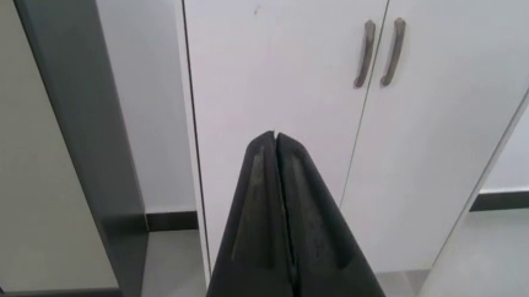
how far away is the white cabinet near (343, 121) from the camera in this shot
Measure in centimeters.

58.7 centimeters

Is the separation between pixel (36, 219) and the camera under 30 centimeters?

No

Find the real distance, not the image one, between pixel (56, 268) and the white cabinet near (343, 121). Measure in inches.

22.9 inches

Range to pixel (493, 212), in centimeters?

111.9 centimeters

